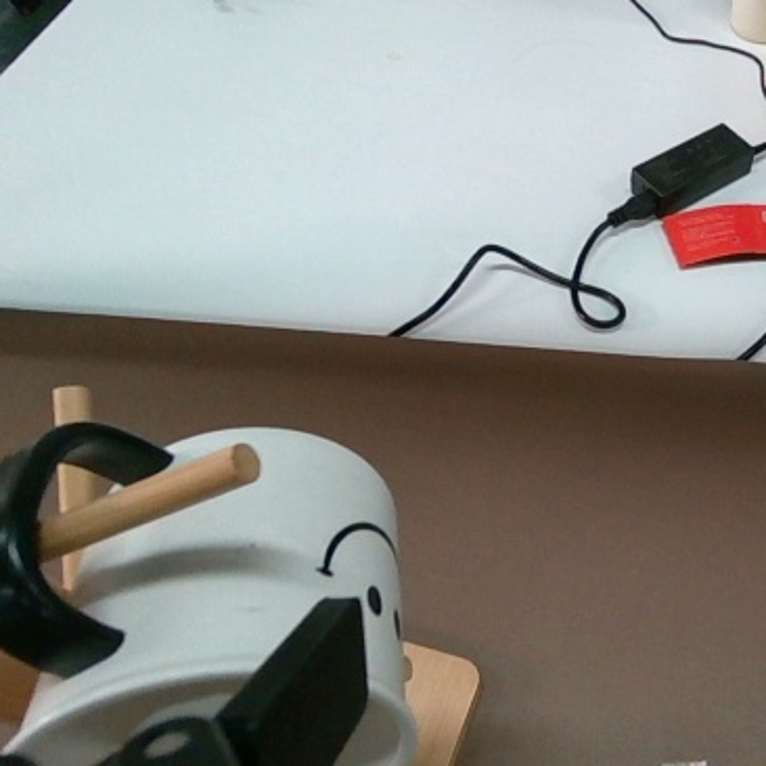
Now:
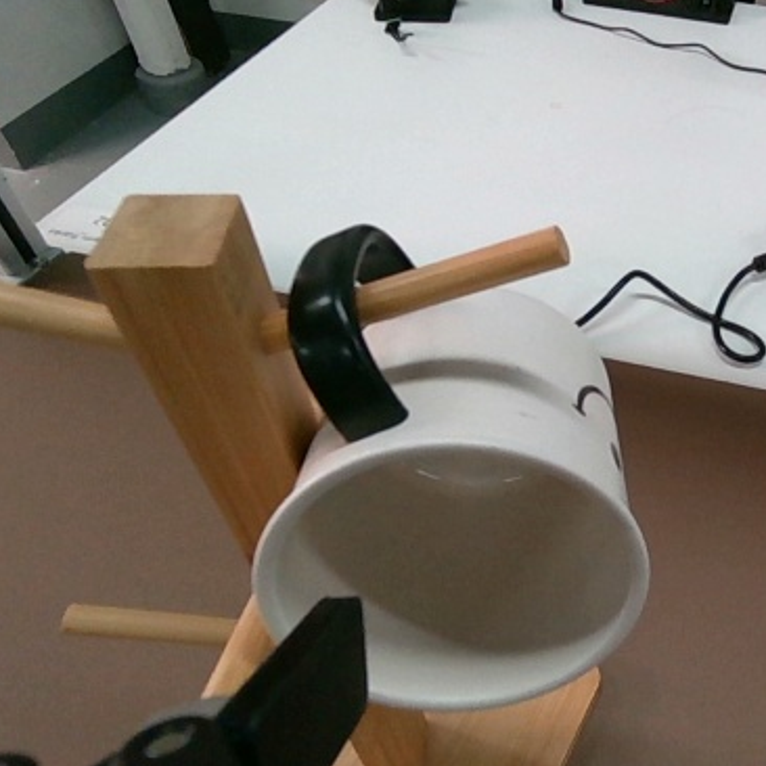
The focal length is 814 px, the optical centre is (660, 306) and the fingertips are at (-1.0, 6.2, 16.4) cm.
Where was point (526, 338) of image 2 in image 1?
[269, 497]
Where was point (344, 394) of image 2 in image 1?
[34, 640]
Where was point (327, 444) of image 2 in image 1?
[44, 673]
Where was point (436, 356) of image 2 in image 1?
[166, 548]
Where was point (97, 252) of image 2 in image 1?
out of view
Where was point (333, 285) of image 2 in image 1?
[10, 520]
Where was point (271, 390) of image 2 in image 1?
out of view
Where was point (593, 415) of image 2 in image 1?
[345, 567]
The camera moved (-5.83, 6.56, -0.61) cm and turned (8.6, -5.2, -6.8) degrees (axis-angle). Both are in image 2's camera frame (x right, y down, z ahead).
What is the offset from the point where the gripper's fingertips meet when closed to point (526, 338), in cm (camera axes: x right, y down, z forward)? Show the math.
Same point in image 1: (269, 497)
Lens distortion: small
Without the rotation = (269, 497) rotated by (-8.6, 5.2, 6.8) degrees = (315, 576)
Disparity in y = 576 - 338 = 238 px
Pixels from centre = 576 - 306 = 270 px
Depth = (focal length * move down - pixels from centre * move ahead) / disparity = (814 * 6.56 - 270 * (-0.61)) / 238 = (5339.84 - (-164.7)) / 238 = 5504.54 / 238 = 23.1 cm
Right of the camera = (x - centre x) * depth / focal length = (526 - 660) * 23.1 / 814 = -3.8 cm
Down from the camera = (y - centre y) * depth / focal length = (338 - 306) * 23.1 / 814 = 0.9 cm
Offset = (right, down, depth) - fingertips = (-3.8, 0.9, 23.1) - (-1.0, 6.2, 16.4) = (-2.8, -5.3, 6.7) cm
If I closed now, would that point be between the fingertips? no
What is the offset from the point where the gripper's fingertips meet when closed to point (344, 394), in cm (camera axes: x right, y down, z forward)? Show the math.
Same point in image 1: (34, 640)
Lens distortion: small
Without the rotation = (34, 640) rotated by (-8.6, 5.2, 6.8) degrees = (67, 689)
Disparity in y = 689 - 394 = 295 px
Pixels from centre = 689 - 306 = 383 px
Depth = (focal length * move down - pixels from centre * move ahead) / disparity = (814 * 6.56 - 383 * (-0.61)) / 295 = (5339.84 - (-233.63)) / 295 = 5573.47 / 295 = 18.9 cm
Right of the camera = (x - centre x) * depth / focal length = (344 - 660) * 18.9 / 814 = -7.3 cm
Down from the camera = (y - centre y) * depth / focal length = (394 - 306) * 18.9 / 814 = 2.0 cm
Offset = (right, down, depth) - fingertips = (-7.3, 2.0, 18.9) - (-1.0, 6.2, 16.4) = (-6.3, -4.2, 2.5) cm
If I closed now, would that point be between the fingertips? no
